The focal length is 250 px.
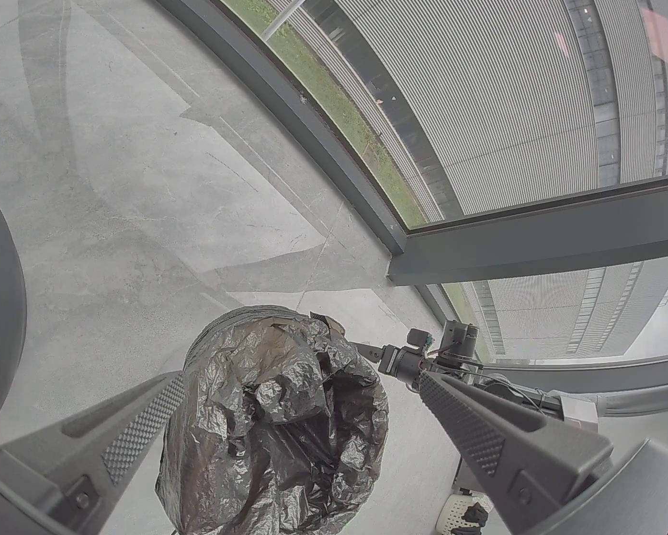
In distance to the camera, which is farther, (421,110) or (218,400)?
(421,110)

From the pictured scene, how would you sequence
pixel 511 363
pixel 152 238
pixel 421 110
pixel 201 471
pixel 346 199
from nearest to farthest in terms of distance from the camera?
1. pixel 201 471
2. pixel 152 238
3. pixel 421 110
4. pixel 346 199
5. pixel 511 363

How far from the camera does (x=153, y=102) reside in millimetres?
294

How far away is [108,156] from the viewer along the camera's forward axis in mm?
245

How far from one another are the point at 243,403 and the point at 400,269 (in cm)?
65.7

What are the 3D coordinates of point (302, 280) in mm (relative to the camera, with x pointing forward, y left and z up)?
(504, 64, -27)

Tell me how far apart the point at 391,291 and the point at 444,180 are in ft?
1.17

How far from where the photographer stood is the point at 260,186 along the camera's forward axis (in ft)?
1.46

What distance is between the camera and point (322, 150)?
0.54 metres

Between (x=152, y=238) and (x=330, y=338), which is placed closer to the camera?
(x=330, y=338)

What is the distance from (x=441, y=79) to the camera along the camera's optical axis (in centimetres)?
38.8

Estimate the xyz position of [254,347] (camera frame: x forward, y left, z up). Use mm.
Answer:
(156, 52, -54)

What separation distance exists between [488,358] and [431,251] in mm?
1280

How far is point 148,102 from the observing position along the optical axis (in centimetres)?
28.6

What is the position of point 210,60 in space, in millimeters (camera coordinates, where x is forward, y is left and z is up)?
(371, 243, 428)

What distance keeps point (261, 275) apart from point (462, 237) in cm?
54.8

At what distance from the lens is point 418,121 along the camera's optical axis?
0.48 m

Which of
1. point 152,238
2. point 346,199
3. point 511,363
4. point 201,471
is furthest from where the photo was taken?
point 511,363

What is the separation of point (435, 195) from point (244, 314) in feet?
2.05

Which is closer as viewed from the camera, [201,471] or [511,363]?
[201,471]

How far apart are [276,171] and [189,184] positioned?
0.19 m

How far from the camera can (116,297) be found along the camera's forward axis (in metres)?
0.25

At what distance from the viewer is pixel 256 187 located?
1.444ft
